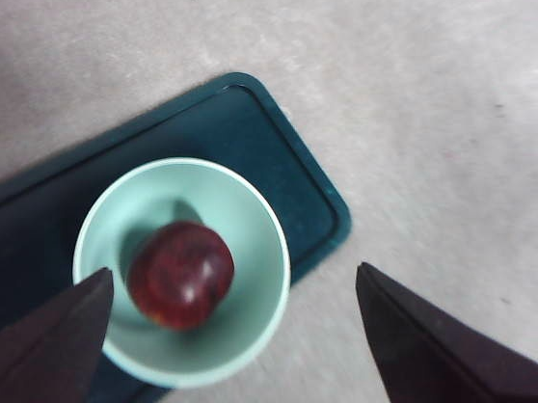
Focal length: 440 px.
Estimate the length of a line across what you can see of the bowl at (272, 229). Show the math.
True size ≈ 12.5 cm
Opposite edges: (138, 166), (229, 375)
Size in pixels = √((229 − 138)² + (375 − 166)²) = 228 px
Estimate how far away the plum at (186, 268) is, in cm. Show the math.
True size ≈ 6.0 cm
Opposite edges: (149, 317), (214, 232)
Size in pixels = √((214 − 149)² + (317 − 232)²) = 107 px
Depth = focal length × true size / size in pixels = 440 × 6.0 / 107 = 24.7 cm
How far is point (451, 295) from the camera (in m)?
0.364
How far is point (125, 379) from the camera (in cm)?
26.8
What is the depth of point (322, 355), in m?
0.315
